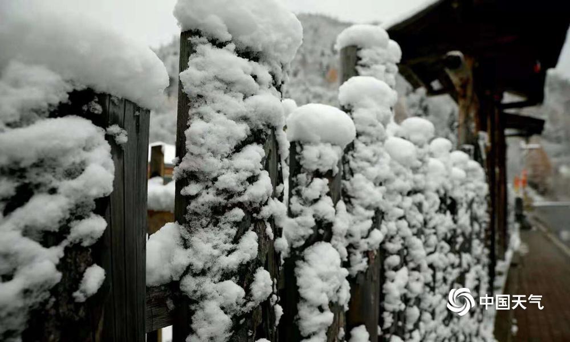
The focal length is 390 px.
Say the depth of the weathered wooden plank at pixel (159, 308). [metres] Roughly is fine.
0.74 m
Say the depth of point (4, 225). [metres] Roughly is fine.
0.58 m
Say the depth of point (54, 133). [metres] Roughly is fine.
0.60 m
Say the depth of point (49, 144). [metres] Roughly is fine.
0.59 m
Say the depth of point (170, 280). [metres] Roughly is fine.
0.74 m
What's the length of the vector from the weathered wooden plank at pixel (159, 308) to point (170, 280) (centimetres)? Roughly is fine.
6 cm
